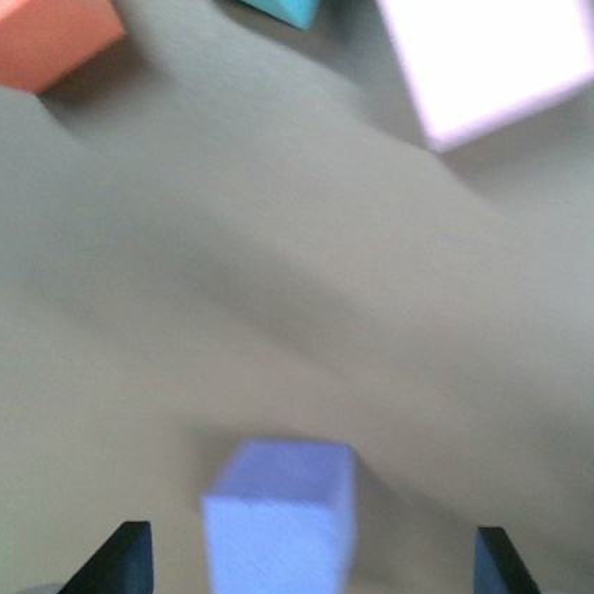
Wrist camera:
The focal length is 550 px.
If only the gripper can move, must it move right to line up with the orange block at (13, 37)? Write 1 for yes and 0 for no. 0
To get the orange block at (13, 37) over to the pink block at (495, 57), would it have to go right or left in the image? right
